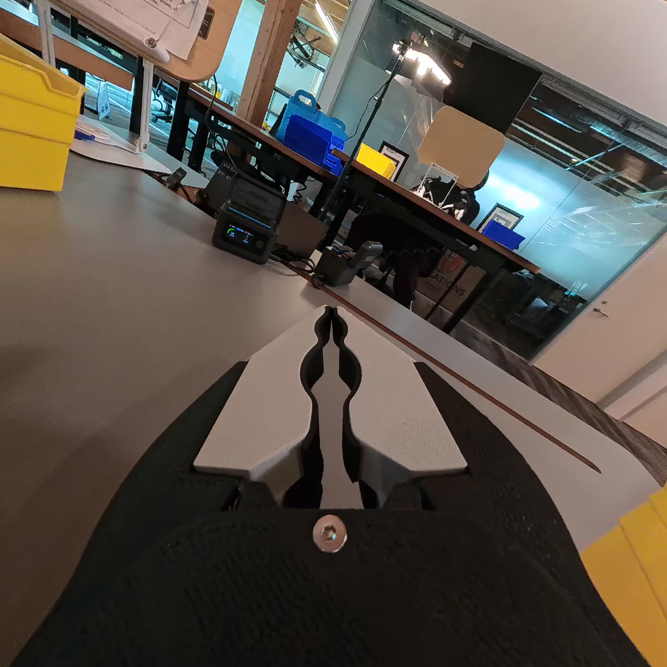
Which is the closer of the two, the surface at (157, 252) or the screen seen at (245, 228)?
the surface at (157, 252)
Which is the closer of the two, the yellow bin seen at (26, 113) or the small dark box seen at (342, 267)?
the yellow bin
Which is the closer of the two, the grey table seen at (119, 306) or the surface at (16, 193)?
the grey table seen at (119, 306)
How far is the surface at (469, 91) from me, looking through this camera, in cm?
122.1 cm
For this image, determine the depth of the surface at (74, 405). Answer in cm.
14.7 cm
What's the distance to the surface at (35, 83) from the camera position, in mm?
230 mm
